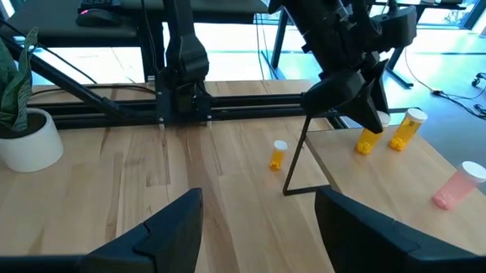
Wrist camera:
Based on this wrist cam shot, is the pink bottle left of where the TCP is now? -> No.
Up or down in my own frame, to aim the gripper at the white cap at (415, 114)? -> Down.
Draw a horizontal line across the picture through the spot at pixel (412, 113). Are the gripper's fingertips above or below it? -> Below.
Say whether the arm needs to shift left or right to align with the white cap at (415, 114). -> Right.
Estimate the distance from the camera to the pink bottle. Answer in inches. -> 11.3 in.
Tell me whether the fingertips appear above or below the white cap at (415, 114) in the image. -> Below.
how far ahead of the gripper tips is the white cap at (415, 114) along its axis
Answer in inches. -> 10.4 in.
